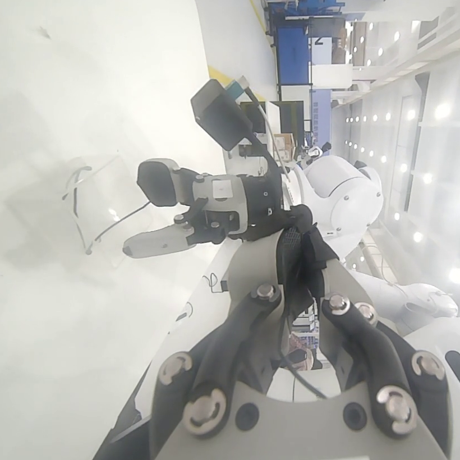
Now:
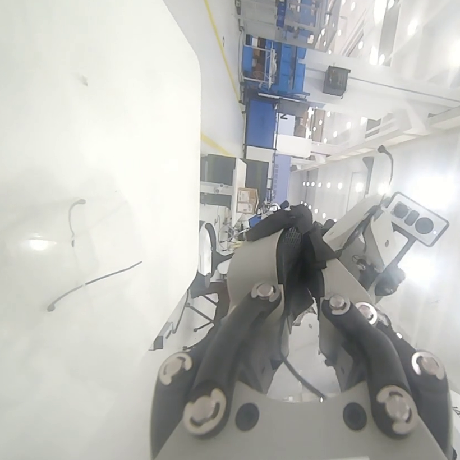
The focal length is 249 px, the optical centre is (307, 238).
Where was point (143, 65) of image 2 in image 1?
[114, 2]
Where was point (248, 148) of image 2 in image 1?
[283, 88]
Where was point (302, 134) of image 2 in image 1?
[341, 60]
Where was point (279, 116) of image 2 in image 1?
[312, 42]
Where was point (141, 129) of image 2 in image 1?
[132, 80]
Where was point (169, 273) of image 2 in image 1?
hidden
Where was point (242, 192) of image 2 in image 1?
[277, 139]
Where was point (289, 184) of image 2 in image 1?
[331, 123]
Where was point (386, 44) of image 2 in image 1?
out of view
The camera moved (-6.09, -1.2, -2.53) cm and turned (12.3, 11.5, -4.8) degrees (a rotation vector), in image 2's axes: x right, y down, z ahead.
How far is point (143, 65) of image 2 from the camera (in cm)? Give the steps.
In image 1: (114, 2)
Lens distortion: small
With the camera's turn undone = (114, 2) rotated by (-12.3, -11.5, 4.8) degrees = (86, 42)
Disparity in x = 86 − 143 = -57 px
Pixels from centre = 86 − 307 = -221 px
Depth = (focal length × move right − pixels from centre × move ahead) ÷ disparity = (249 × (-6.09) − (-221) × (-2.53)) ÷ (-57) = (-1516.41 − 559.13) ÷ (-57) = -2075.54 ÷ (-57) = 36.4 cm
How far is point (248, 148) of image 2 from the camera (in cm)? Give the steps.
In image 1: (283, 88)
Lens distortion: small
With the camera's turn undone = (283, 88) rotated by (-12.3, -11.5, 4.8) degrees = (246, 147)
Disparity in x = 246 − 248 = -2 px, too small to triangulate
Depth by eye ≈ 596.8 cm
